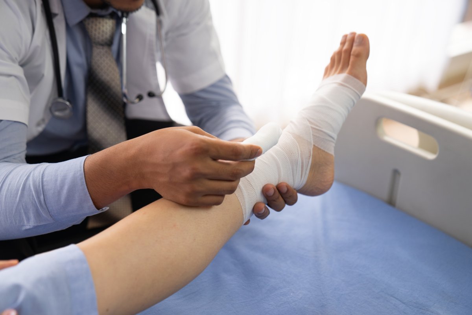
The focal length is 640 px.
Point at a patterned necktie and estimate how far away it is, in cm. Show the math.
Position in the image: (104, 106)
Endpoints: (97, 16), (111, 223)
Apparent size = √((111 - 97)² + (223 - 16)²) = 207 px
Physical size ≈ 45.0 cm
Depth = focal length × physical size / apparent size = 640 × 45.0 / 207 = 139.1 cm
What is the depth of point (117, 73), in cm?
140.3
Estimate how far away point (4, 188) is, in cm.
111.6
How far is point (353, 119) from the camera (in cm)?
153.6
